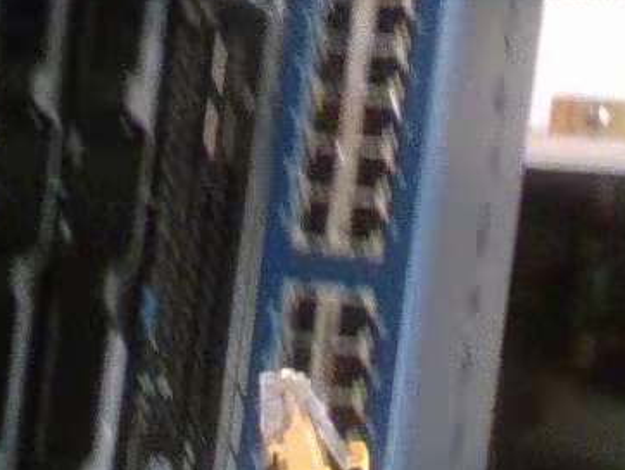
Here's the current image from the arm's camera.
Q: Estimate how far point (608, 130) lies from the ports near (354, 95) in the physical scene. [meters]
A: 2.348
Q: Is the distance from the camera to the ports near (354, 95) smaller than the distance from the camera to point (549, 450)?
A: yes
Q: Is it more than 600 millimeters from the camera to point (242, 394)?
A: no
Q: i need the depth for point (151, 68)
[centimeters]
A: 29.2
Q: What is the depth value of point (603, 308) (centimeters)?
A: 246.5
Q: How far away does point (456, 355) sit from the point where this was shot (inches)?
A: 14.6
